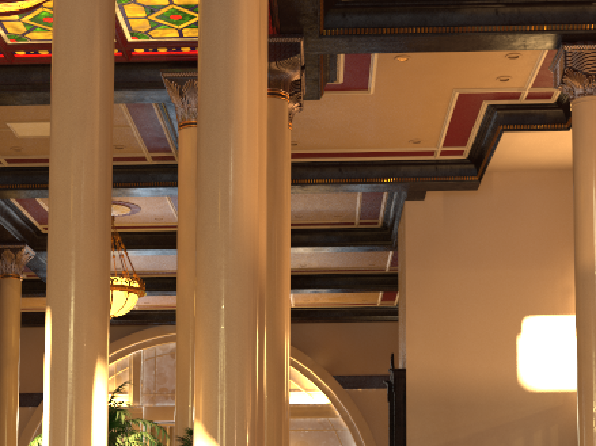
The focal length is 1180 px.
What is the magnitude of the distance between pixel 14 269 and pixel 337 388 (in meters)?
10.2

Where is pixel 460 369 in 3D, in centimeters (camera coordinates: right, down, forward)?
(240, 212, 1698)

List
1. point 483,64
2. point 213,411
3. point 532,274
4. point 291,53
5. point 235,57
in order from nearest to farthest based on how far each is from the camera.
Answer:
point 213,411 < point 235,57 < point 291,53 < point 483,64 < point 532,274

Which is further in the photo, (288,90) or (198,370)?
(288,90)

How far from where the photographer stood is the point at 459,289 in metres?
17.3

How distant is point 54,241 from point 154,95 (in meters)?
6.93

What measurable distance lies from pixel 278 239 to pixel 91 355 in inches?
203

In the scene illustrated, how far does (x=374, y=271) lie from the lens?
23.9 m

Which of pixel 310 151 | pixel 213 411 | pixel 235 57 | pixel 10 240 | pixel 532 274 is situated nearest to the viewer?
pixel 213 411

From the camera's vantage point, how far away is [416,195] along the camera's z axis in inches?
683

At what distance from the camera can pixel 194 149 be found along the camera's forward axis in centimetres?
1250

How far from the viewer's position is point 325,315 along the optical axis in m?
27.8

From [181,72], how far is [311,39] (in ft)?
4.95

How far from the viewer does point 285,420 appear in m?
11.1

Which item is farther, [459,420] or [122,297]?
[122,297]

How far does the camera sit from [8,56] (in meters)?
12.8

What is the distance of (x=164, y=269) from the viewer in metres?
23.5

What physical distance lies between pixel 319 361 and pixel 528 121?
1458 cm

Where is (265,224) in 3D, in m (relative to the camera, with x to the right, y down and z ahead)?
(-0.20, 0.02, 7.48)

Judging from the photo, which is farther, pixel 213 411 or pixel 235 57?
pixel 235 57

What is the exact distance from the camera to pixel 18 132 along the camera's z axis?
15389 millimetres

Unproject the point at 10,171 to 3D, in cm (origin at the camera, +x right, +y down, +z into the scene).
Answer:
(-402, -69, 1682)

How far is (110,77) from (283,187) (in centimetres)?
484
